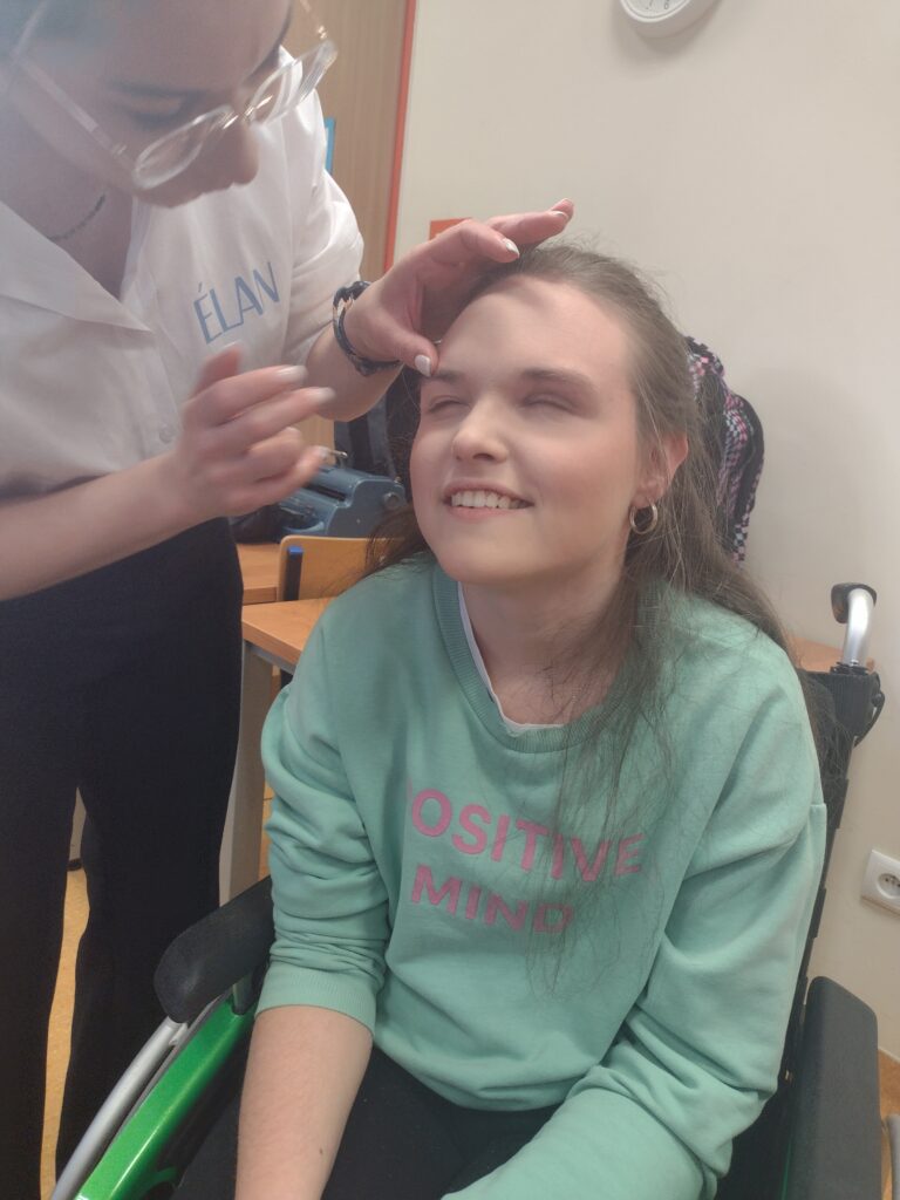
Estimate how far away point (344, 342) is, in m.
0.581
